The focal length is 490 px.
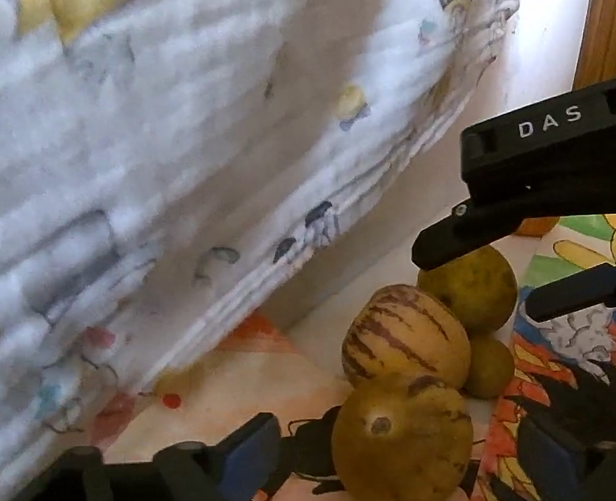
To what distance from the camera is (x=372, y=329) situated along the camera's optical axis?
7.11 inches

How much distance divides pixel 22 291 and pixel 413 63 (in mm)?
176

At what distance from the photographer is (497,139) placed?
0.464 ft

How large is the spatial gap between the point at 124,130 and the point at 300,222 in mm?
97

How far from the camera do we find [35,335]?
0.298ft

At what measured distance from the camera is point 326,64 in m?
0.171

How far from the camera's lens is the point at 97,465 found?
88 mm

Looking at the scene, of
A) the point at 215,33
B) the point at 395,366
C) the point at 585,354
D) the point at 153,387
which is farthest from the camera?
the point at 585,354

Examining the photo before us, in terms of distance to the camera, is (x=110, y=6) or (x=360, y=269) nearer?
(x=110, y=6)

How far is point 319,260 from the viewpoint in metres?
0.251

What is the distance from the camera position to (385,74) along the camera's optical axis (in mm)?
193

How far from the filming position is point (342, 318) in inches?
9.84

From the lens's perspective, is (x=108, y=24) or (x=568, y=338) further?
(x=568, y=338)

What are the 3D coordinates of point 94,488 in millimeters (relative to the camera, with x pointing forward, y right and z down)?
(78, -42, 42)

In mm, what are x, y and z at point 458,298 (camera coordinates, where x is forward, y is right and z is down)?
(211, 67, 21)

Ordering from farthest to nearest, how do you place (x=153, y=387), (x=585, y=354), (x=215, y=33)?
1. (x=585, y=354)
2. (x=153, y=387)
3. (x=215, y=33)

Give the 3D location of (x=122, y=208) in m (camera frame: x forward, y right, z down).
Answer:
(0.101, -0.041, -0.010)

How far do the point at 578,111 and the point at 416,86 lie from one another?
0.093 meters

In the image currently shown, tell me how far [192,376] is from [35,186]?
4.69 inches

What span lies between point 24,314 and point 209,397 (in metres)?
0.106

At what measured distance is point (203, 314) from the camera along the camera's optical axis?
0.506ft

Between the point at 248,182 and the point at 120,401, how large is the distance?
2.97 inches

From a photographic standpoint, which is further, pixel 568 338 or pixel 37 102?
pixel 568 338
